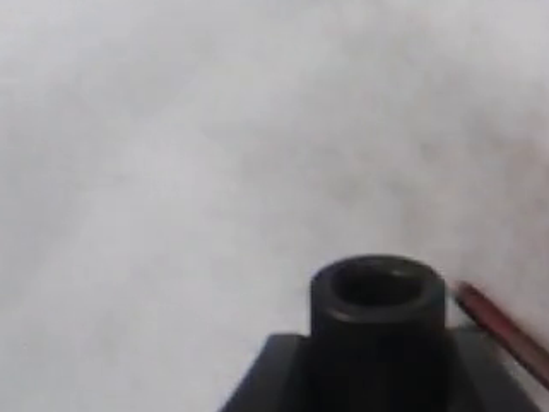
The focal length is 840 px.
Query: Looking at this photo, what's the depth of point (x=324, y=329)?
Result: 0.104 meters or so.
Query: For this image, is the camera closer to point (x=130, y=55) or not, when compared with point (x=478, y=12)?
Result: No.
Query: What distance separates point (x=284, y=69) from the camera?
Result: Estimated at 0.377 meters.
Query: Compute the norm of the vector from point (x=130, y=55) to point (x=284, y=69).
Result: Just about 0.094 meters.
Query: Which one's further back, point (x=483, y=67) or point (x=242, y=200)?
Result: Point (x=242, y=200) is farther.
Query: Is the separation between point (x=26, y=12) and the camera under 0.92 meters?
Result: Yes.
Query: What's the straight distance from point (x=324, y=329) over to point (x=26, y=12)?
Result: About 0.415 meters.
